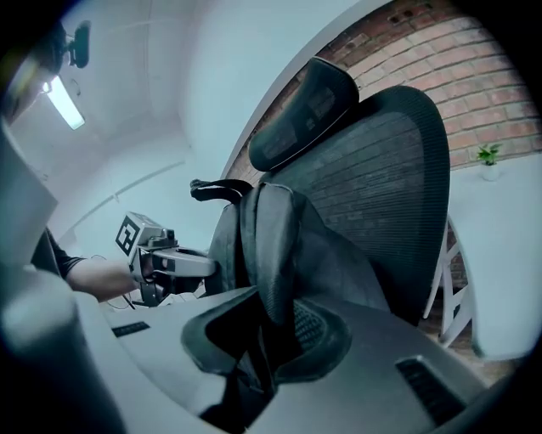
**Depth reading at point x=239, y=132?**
82.7 cm.

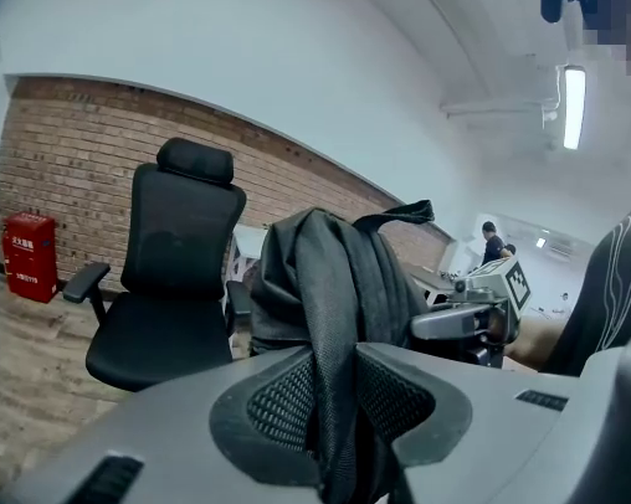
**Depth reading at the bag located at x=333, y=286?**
12.0 cm.

